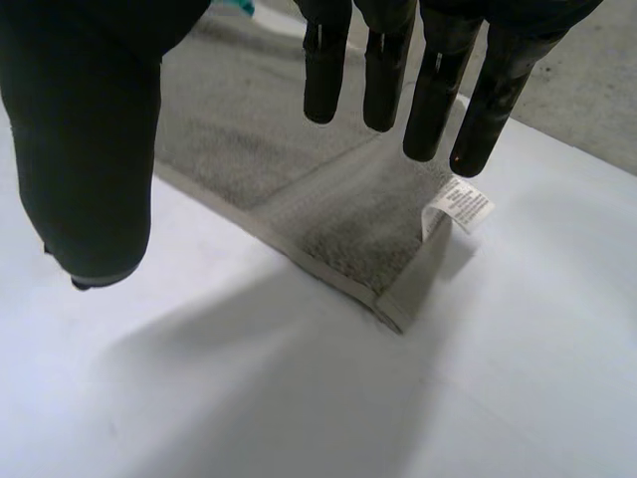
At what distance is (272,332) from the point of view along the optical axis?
15.3cm

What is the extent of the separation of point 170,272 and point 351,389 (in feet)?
0.284

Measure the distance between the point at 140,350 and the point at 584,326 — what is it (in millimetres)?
220

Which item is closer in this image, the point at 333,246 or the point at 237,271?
the point at 237,271

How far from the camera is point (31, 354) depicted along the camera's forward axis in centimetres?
12.2

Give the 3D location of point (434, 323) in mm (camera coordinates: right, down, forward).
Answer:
(55, 40, 181)

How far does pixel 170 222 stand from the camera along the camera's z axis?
18.8cm

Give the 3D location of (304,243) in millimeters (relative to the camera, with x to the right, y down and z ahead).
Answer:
(-6, 4, 203)

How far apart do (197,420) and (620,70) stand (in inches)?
25.11

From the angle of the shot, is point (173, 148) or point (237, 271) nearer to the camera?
point (237, 271)

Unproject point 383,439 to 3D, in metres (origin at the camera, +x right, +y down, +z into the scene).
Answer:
(0.023, 0.068, 0.130)

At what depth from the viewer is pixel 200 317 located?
149mm

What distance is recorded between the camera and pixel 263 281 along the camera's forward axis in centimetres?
17.3

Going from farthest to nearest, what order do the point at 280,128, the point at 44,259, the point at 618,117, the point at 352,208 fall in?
1. the point at 618,117
2. the point at 280,128
3. the point at 352,208
4. the point at 44,259

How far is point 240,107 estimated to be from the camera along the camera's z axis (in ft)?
1.053

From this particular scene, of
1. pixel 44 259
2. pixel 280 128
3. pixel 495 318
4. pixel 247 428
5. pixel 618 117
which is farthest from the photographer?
pixel 618 117

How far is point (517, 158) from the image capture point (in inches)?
16.63

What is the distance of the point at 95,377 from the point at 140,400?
1.7cm

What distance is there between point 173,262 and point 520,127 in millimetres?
549

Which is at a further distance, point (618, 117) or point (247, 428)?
point (618, 117)

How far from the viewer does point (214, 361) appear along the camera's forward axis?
0.136 m

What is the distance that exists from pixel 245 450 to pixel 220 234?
10.2 cm

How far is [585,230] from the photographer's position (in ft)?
1.034
